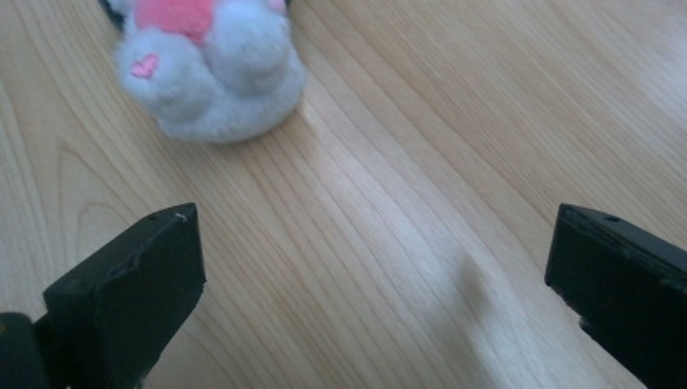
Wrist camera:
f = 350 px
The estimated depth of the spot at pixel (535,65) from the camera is 0.154 metres.
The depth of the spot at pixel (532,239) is 0.128 metres.
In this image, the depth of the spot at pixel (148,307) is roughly 0.066 metres.
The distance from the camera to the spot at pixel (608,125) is 0.144 metres.
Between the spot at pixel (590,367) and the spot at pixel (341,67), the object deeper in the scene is the spot at pixel (341,67).
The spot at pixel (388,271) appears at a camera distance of 0.124 metres.
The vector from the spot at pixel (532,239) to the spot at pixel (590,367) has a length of 0.044 metres.
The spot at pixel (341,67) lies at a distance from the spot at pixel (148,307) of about 0.122 metres.
